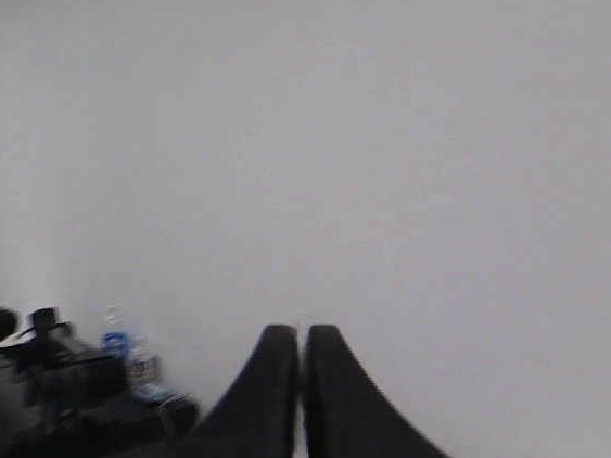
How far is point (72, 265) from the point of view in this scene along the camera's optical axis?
674mm

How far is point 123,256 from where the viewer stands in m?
0.59

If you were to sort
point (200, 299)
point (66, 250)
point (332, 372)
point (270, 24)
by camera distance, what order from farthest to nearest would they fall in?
point (66, 250), point (200, 299), point (270, 24), point (332, 372)

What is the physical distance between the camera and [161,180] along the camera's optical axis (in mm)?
538

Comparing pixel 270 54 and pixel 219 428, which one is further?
pixel 270 54

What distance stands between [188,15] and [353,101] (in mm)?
220

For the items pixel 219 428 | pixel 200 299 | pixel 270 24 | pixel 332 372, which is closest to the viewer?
pixel 219 428

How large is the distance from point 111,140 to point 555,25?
18.57 inches

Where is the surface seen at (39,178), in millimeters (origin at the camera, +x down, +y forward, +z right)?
(-70, 732, -366)

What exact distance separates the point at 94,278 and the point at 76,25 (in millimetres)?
309

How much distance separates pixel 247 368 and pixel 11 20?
877 millimetres

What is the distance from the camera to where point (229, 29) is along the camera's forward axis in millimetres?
460

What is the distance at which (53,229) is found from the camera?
0.71 meters

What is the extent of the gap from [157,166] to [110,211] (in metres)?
0.11

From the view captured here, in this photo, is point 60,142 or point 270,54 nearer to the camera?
point 270,54

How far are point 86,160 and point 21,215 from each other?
21.5 cm

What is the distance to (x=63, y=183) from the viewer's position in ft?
2.24

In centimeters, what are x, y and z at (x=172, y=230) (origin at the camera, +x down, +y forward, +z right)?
(0.2, 52.8, -13.2)

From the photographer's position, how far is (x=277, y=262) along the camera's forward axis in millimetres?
430

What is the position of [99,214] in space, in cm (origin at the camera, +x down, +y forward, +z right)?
(-1.7, 62.5, -24.2)

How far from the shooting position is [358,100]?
370 mm

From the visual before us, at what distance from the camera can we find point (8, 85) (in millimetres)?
798

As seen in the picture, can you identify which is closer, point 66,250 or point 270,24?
point 270,24
